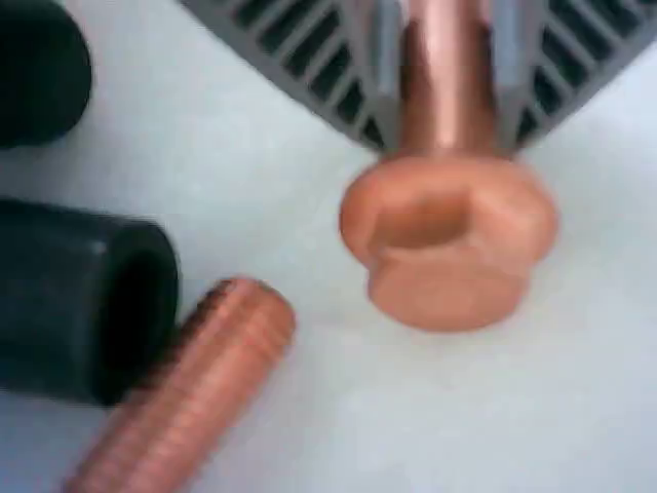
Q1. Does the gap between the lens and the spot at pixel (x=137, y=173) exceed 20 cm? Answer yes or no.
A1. no

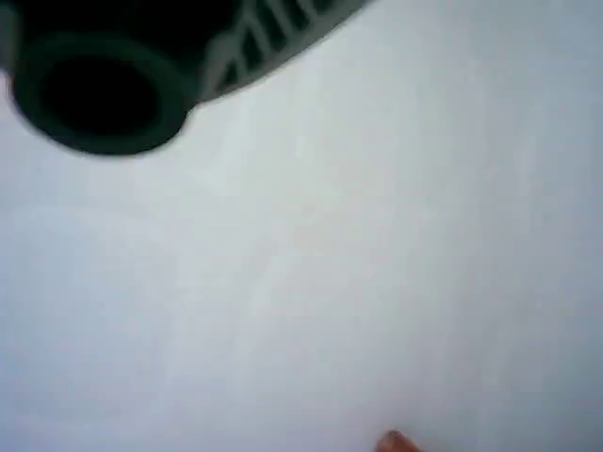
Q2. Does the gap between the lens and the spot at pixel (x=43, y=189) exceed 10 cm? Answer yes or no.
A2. yes

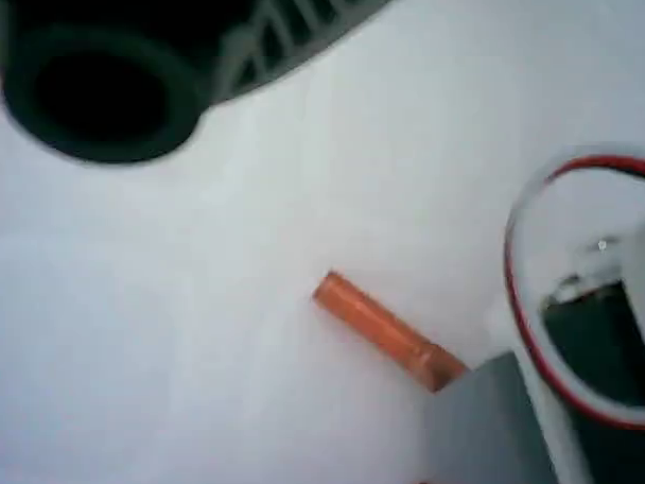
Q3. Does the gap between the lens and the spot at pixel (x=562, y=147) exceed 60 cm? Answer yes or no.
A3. no

